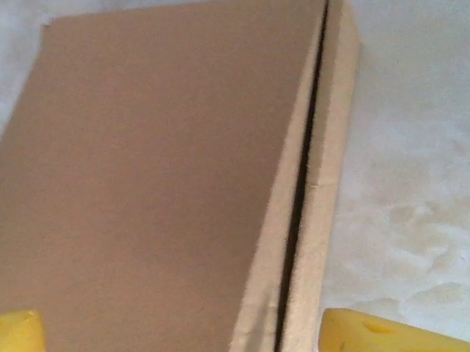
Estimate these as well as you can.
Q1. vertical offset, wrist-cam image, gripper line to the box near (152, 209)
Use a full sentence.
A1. Looking through the wrist camera, the vertical separation between the gripper's forward line and the box near (152, 209) is 0.3 centimetres up.

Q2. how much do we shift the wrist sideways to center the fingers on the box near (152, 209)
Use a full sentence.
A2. The TCP must translate sideways to align with the box near (152, 209), by 1.0 centimetres left.

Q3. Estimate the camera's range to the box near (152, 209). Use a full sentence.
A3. Looking through the camera, the box near (152, 209) is about 13.9 centimetres away.

